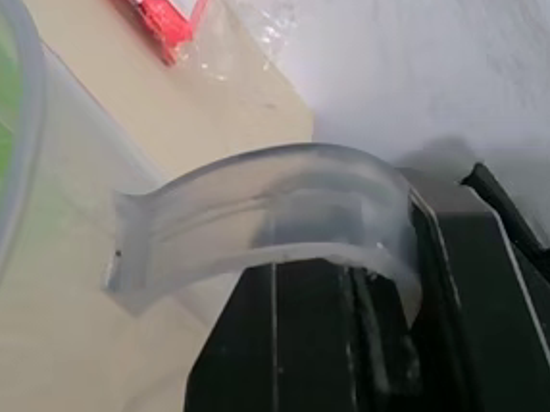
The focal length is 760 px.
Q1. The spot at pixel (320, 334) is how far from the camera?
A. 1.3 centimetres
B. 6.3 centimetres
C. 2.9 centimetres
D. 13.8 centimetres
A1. B. 6.3 centimetres

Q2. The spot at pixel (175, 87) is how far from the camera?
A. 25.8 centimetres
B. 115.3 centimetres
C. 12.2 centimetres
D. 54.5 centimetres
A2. D. 54.5 centimetres

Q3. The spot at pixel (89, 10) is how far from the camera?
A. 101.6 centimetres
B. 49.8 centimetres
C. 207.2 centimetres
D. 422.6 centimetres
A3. B. 49.8 centimetres

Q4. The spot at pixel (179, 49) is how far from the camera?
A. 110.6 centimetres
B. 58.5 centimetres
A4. B. 58.5 centimetres

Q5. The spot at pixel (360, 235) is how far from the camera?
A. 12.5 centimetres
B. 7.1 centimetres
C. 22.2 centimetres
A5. B. 7.1 centimetres

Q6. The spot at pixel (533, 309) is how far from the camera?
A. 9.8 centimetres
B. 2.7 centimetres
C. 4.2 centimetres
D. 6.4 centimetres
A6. D. 6.4 centimetres

